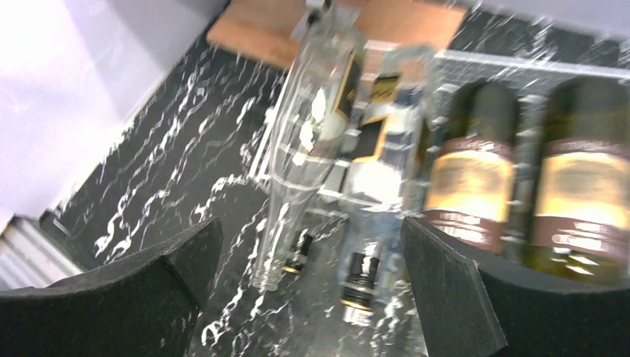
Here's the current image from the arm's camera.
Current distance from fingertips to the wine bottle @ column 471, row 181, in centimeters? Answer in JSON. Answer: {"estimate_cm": 20}
